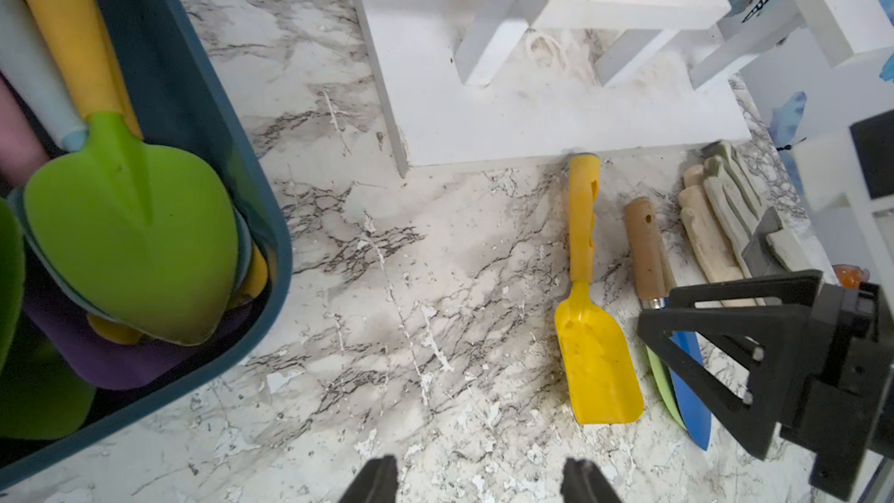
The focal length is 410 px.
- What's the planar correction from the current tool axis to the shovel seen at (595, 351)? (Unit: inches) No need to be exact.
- Move 3 inches to the right and 4 inches down.
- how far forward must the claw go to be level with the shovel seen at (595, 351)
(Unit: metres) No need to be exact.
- That'd be 0.16 metres.
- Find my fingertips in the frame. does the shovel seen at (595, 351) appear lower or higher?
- In the frame, the shovel seen at (595, 351) appears higher than the fingertips.
